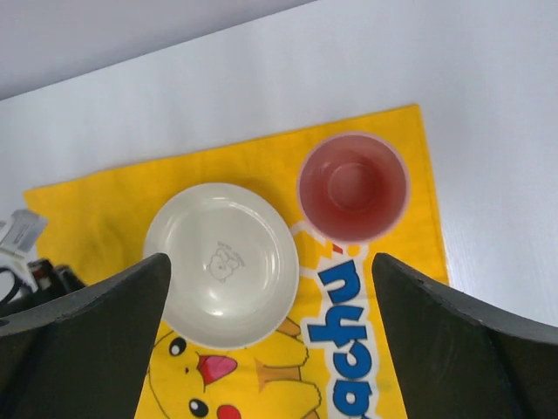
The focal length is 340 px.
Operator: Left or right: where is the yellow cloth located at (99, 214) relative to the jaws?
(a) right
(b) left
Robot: b
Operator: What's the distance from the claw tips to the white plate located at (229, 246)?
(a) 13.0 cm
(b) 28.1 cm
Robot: b
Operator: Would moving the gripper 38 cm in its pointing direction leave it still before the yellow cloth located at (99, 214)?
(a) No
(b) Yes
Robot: a
